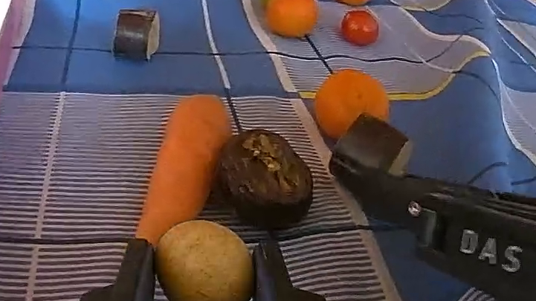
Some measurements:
<question>Which side of the carrot is the midpoint between the dark wrinkled fruit seen at [265, 177] and the carrot, left or right?</question>
<answer>right</answer>
<question>Suppose I flip the picture like a mirror. Where does the dark wrinkled fruit seen at [265, 177] land relative to the carrot: left or right?</question>
<answer>left</answer>
<question>If you slide a sheet of paper up over the printed photo from its bottom edge, which of the dark wrinkled fruit seen at [265, 177] or the tan round fruit seen at [205, 268] gets hidden first?</question>
<answer>the tan round fruit</answer>
